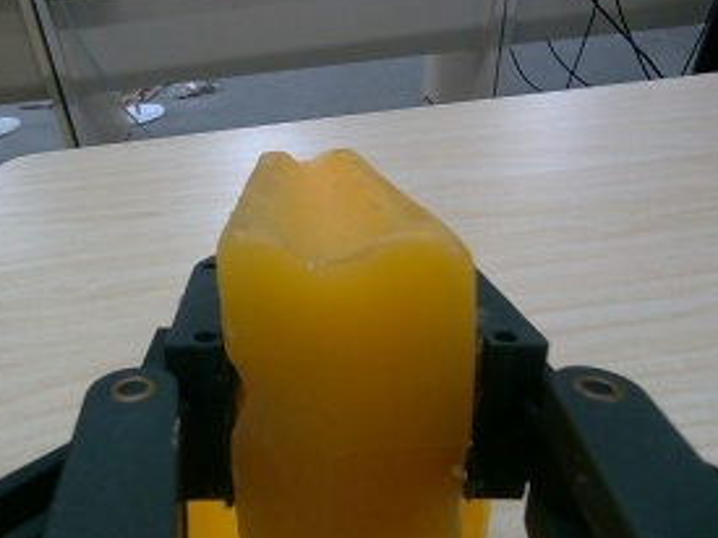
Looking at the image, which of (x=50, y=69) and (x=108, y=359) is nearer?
(x=108, y=359)

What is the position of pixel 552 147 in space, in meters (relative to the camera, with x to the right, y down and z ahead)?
(0.117, -0.075, 0.365)

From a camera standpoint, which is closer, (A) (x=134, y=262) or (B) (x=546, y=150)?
(A) (x=134, y=262)

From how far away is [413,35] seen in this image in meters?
1.585

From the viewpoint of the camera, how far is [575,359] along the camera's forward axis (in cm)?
21.9

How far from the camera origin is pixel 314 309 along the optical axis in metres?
0.064

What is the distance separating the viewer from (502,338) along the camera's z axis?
0.082 m

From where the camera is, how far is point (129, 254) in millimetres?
276

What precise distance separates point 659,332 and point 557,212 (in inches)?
3.52

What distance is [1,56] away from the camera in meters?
1.431

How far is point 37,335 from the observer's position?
0.228m

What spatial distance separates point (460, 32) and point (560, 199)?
1439mm

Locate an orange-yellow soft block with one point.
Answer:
[343,372]

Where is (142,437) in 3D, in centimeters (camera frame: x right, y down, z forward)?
(-2.4, 1.9, 6.0)

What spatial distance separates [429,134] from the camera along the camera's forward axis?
1.262 feet

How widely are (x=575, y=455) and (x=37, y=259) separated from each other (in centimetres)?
28.2

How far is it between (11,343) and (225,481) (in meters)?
0.194

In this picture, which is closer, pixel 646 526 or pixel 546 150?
pixel 646 526
